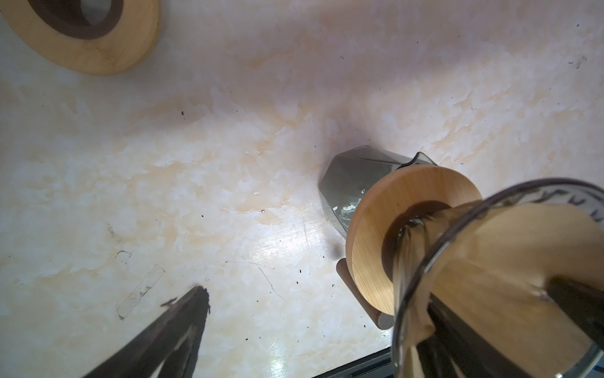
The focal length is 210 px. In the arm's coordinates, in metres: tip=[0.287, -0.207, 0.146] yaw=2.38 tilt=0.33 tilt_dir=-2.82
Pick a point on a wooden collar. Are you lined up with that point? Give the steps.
Wooden collar: pixel (376, 222)
Going straight down, the gripper lands at: (283, 206)
Offset right in the picture ≈ 0.051 m
Offset up in the picture ≈ 0.019 m, after correcting for the viewing angle (in raw pixels, the point is below the landing spot)
Picture right, in the arm's axes = (cos(yaw), sin(yaw)) = (cos(2.38), sin(2.38)) = (-0.724, 0.690)
Picture up, in the arm's axes = (-sin(yaw), cos(yaw)) = (-0.690, -0.724)
Move = offset right · picture right + offset up · picture up = 0.051 · (-0.724, 0.690) + 0.019 · (-0.690, -0.724) = (-0.050, 0.021) m
Goal = tip + move = (0.287, -0.207) + (-0.050, 0.021) = (0.237, -0.186) m
Length of the move = √((-0.050)² + 0.021²) = 0.054 m
Lined up (within 0.02 m)? 0.054 ≥ 0.02, so no
